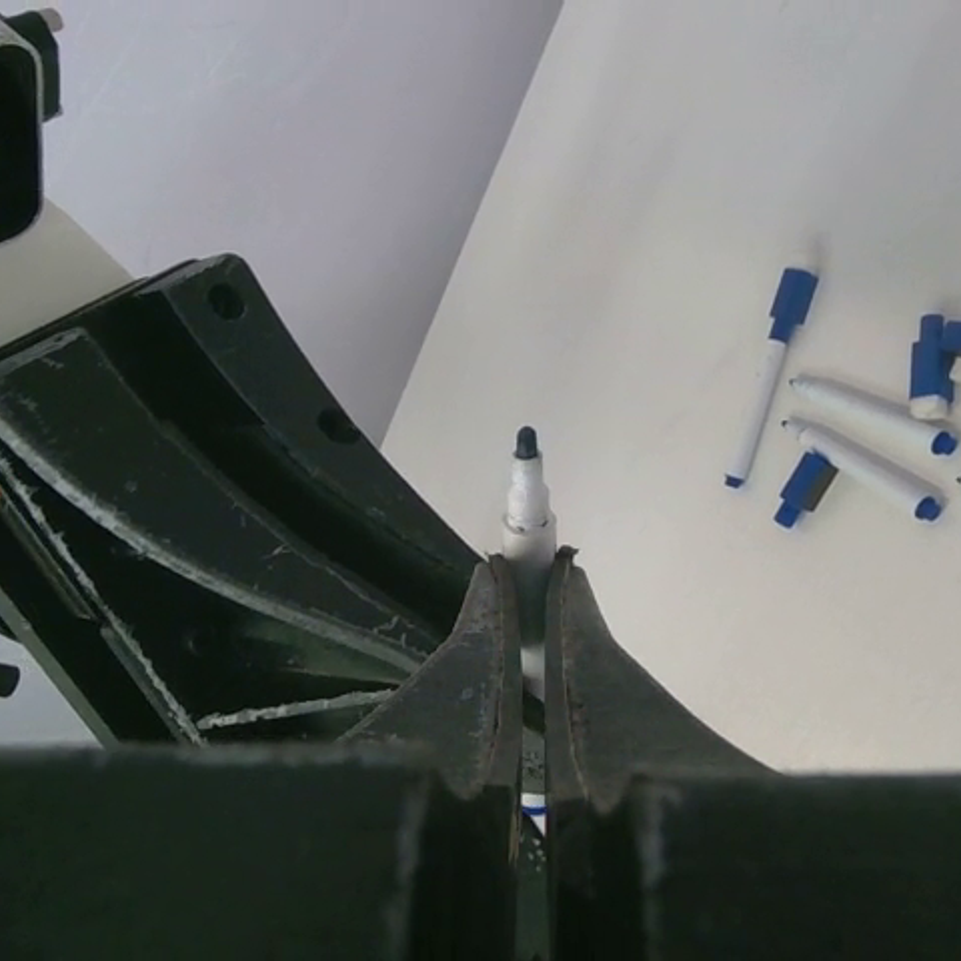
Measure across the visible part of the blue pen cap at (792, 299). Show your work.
Physical span ~ 3.3 cm
Opposite edges: (779, 339), (803, 271)
Apparent span = sqrt((803 - 779)**2 + (339 - 271)**2) = 72 px
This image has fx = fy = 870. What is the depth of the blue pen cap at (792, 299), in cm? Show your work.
Distance from the camera = focal length * physical span / apparent span = 870 * 3.3 / 72 = 39.9 cm
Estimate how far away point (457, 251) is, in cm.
74.9
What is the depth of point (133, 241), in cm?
62.5
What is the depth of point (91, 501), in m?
0.142
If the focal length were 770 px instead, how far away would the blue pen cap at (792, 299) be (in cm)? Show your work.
Distance from the camera = focal length * physical span / apparent span = 770 * 3.3 / 72 = 35.3 cm
